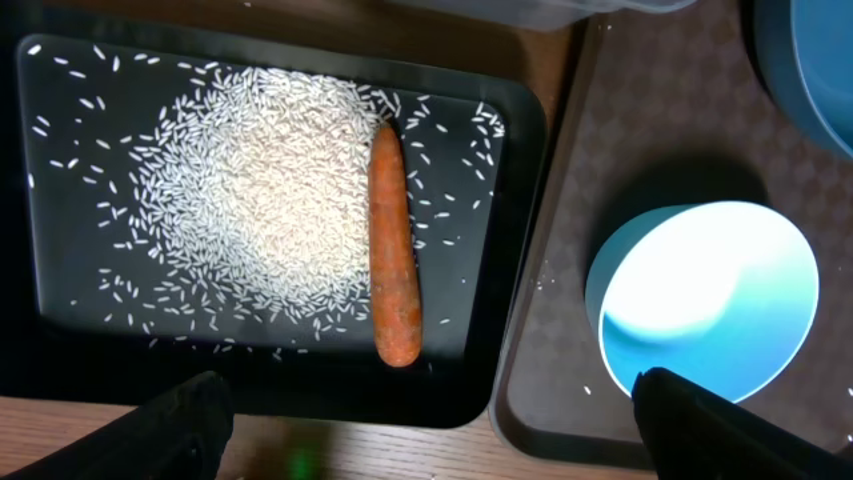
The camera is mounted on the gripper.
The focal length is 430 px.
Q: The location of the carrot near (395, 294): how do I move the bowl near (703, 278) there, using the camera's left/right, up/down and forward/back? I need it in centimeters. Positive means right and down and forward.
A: [-18.7, 0.5, -3.5]
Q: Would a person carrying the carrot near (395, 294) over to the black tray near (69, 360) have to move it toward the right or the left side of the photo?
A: left
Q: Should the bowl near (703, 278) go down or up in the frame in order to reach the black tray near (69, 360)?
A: down
